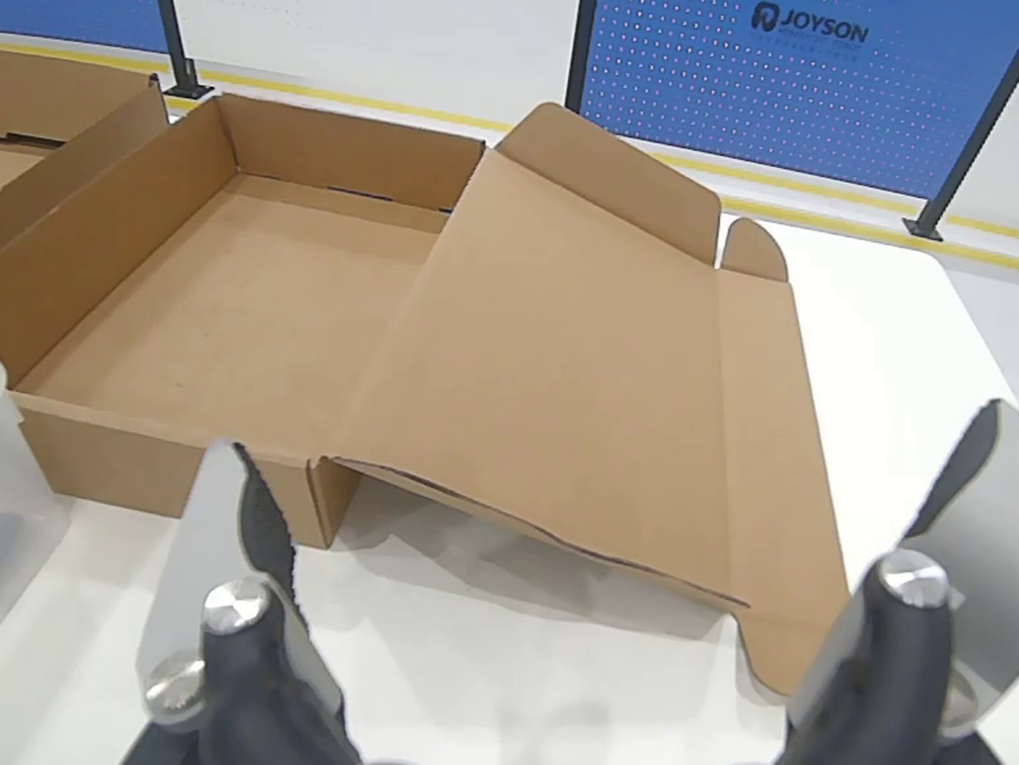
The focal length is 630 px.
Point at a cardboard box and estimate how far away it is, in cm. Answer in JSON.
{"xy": [547, 361], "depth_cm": 35.2}
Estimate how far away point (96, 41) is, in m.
2.32
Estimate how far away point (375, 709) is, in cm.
25.7
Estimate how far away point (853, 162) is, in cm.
241.2
